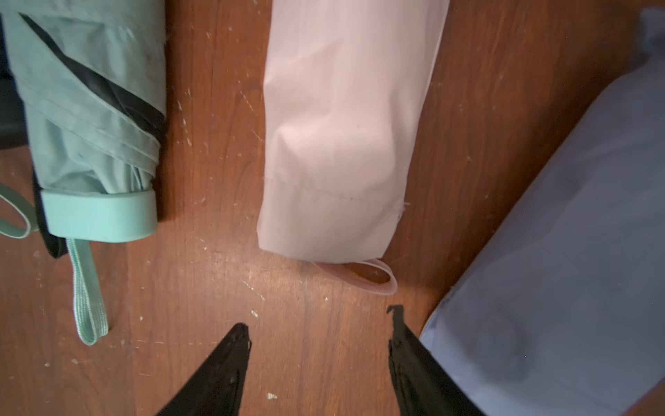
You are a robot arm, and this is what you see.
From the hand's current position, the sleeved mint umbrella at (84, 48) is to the left.
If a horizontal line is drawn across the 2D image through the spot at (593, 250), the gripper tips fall below it.
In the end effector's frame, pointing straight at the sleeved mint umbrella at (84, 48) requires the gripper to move up.
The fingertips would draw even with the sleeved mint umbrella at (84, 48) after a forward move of 0.049 m.
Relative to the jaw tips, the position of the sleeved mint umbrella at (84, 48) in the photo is higher.
